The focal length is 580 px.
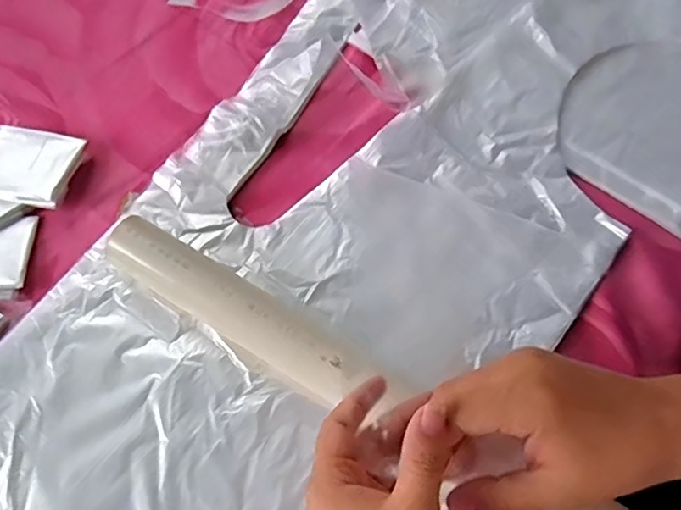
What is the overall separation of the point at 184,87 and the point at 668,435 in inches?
16.48

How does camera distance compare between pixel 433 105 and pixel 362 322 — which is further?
pixel 433 105

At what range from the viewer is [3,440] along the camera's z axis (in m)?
0.36

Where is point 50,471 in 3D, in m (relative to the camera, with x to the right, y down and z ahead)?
(-0.187, 0.140, 0.355)

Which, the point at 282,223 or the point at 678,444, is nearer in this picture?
the point at 678,444

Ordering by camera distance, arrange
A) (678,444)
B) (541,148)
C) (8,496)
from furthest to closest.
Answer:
(541,148), (8,496), (678,444)

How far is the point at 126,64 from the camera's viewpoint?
49.7 centimetres

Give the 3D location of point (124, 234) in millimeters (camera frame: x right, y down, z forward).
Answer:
(-147, -14, 385)

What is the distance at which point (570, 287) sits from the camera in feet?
1.33

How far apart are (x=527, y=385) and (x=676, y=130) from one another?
29.9 centimetres

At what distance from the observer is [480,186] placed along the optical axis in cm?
44.2

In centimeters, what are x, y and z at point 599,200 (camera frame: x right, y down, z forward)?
(18.8, -3.9, 43.6)

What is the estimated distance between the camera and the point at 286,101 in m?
0.45

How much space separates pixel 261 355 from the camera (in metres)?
0.37

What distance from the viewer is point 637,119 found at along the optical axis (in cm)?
45.8

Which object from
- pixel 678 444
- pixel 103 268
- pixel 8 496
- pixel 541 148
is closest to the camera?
pixel 678 444

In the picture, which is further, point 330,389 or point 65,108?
point 65,108

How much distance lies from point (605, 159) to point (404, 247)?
168 millimetres

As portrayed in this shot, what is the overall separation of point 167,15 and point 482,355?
1.299 ft

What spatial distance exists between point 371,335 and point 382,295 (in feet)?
0.10

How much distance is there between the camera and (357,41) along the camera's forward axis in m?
0.49

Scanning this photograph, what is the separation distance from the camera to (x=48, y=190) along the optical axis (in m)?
0.42

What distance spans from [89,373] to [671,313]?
40.1 cm
